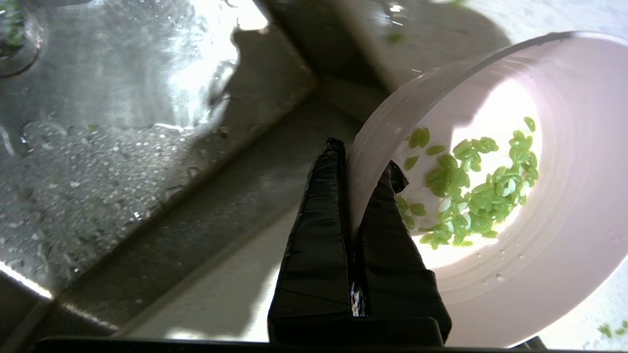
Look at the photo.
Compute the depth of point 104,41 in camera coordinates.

It's roughly 329 mm from the lens.

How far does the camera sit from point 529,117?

146 mm.

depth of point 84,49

Roughly 329 mm.

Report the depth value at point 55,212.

Roughly 391 mm from the viewpoint.

